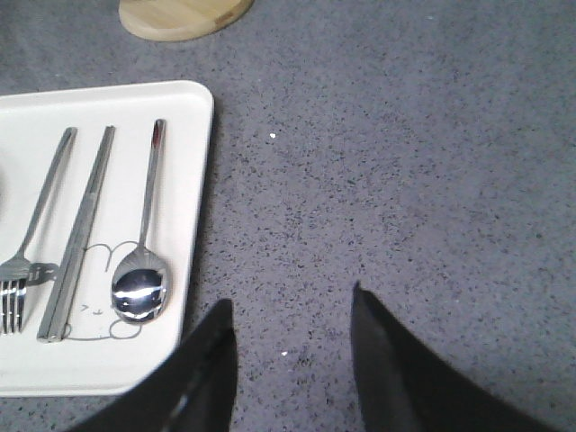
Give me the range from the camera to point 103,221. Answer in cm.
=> 33.1 cm.
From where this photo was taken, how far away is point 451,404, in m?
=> Close to 0.066 m.
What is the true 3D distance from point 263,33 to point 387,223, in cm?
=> About 25.2 cm apart.
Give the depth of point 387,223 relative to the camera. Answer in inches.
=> The depth is 11.9 in.
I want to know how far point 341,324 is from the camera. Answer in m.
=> 0.266 m, roughly.
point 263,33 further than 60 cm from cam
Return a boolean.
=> False
